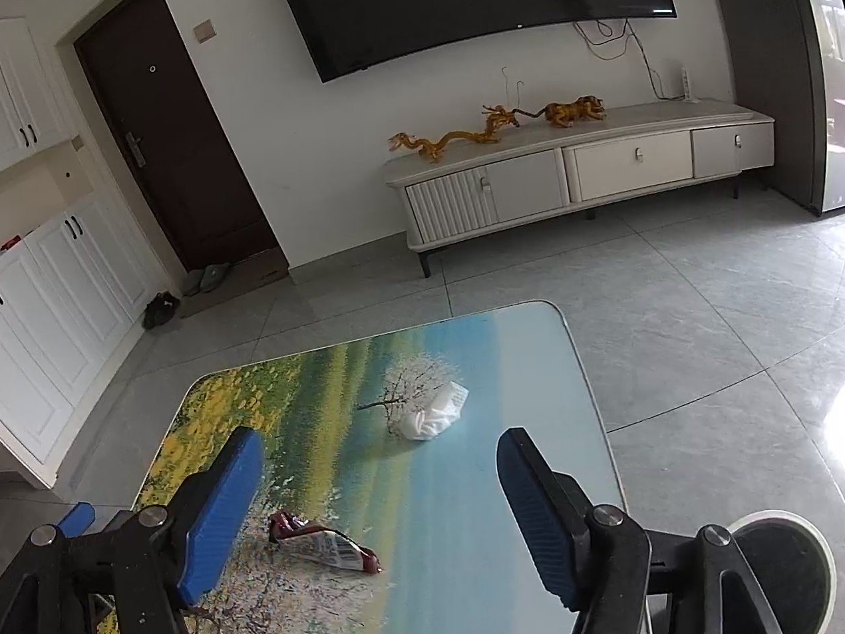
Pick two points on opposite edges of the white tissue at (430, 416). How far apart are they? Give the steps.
Physical size ~ 8.1 cm
Edge pixels: (404, 436), (467, 390)
Apparent size = sqrt((467 - 404)**2 + (436 - 390)**2) = 78 px
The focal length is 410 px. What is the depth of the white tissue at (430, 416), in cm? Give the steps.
Distance from the camera = focal length * physical size / apparent size = 410 * 8.1 / 78 = 42.6 cm
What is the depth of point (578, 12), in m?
1.106
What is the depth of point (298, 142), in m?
1.544
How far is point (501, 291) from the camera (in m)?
1.347
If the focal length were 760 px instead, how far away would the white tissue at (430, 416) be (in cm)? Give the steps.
Distance from the camera = focal length * physical size / apparent size = 760 * 8.1 / 78 = 78.9 cm
